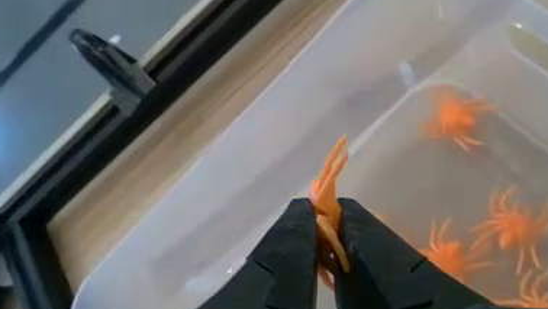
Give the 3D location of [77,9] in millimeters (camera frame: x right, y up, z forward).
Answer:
(-736, 544, 1751)

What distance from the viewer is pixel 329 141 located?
24.3cm

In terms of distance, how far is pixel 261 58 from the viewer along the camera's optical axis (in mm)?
272

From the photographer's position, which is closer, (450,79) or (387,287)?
(387,287)

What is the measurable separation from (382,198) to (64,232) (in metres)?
0.202

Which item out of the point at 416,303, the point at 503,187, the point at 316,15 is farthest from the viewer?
the point at 316,15

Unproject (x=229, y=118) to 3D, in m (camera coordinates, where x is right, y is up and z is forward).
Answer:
(-0.025, 0.021, 0.271)

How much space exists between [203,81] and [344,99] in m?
0.090

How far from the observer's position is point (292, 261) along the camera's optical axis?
0.242 ft

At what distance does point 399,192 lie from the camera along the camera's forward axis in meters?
0.222

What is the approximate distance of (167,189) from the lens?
27.7 cm

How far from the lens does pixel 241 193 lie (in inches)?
10.09

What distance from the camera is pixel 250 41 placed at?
0.912 feet

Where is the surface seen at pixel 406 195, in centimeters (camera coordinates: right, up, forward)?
(6.2, -1.9, 22.0)

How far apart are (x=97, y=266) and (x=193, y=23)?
0.155 metres

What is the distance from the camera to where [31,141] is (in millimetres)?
1683

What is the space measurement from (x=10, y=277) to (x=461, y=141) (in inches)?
10.70

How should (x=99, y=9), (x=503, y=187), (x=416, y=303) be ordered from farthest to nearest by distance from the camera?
(x=99, y=9) > (x=503, y=187) > (x=416, y=303)

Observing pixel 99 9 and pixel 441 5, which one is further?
pixel 99 9

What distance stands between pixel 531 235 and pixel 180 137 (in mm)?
190

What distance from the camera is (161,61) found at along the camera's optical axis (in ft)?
0.908

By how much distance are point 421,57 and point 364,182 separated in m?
0.069

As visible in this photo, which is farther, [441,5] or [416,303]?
[441,5]
